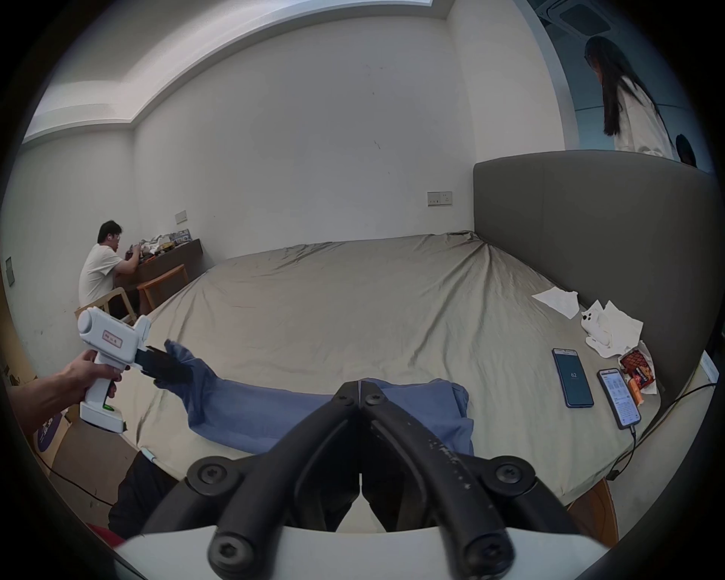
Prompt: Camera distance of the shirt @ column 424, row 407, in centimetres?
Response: 28.8 centimetres.

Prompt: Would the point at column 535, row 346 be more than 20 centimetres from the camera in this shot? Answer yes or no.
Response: Yes.

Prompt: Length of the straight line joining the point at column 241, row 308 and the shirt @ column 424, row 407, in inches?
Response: 28.4 inches.

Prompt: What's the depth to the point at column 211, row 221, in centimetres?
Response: 145.6 centimetres.

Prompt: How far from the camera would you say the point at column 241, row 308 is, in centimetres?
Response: 73.4 centimetres.

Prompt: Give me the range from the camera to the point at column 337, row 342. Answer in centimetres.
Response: 51.5 centimetres.

